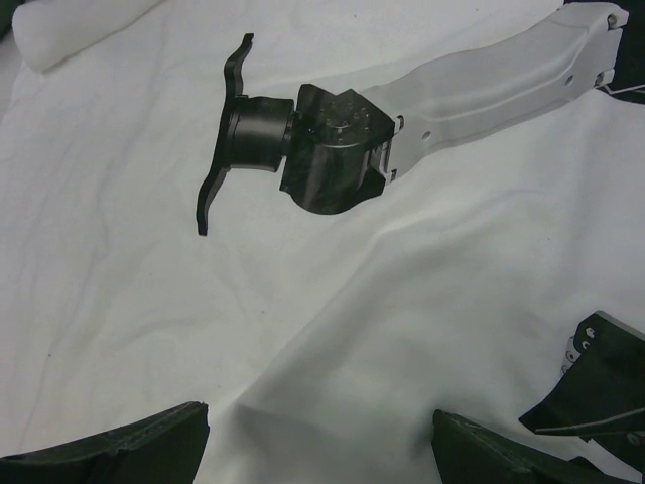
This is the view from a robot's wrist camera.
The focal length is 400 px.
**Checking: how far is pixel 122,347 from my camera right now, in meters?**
Close to 0.201 meters.

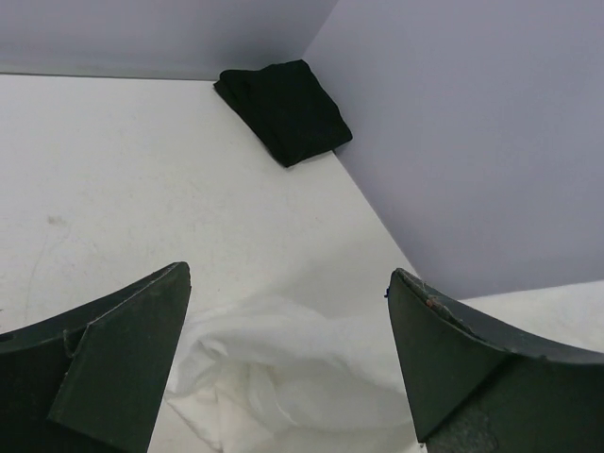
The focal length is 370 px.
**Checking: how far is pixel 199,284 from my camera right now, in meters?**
Close to 0.539 meters.

